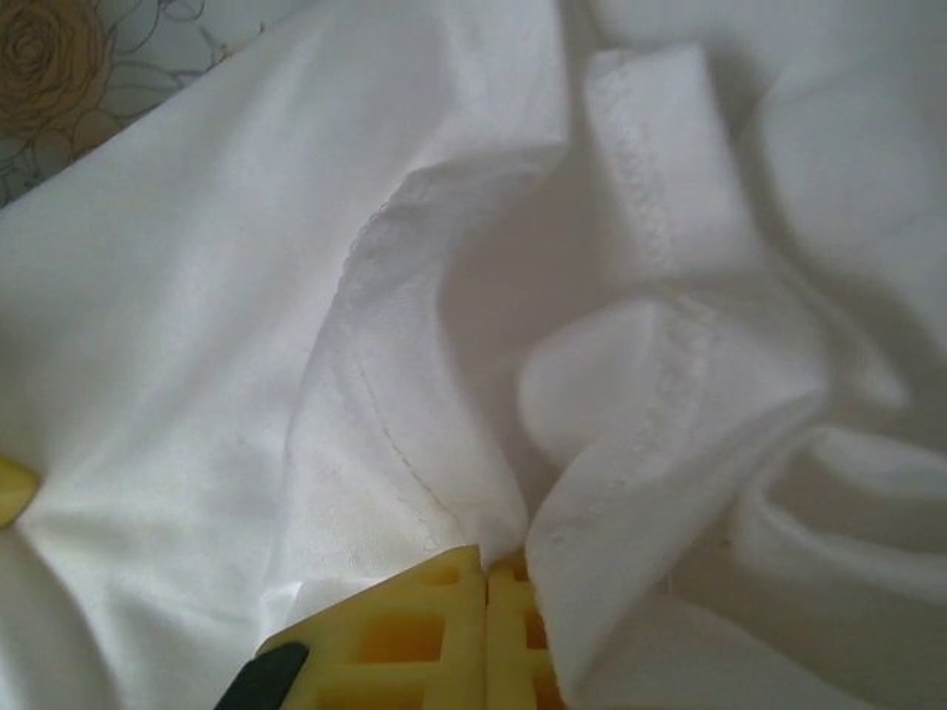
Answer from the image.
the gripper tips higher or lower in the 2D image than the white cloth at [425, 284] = Lower.
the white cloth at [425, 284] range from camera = 99 mm.
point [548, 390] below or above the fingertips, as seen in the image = Above.
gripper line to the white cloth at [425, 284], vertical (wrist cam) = 41 mm up.
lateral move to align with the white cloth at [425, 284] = 10 mm left.
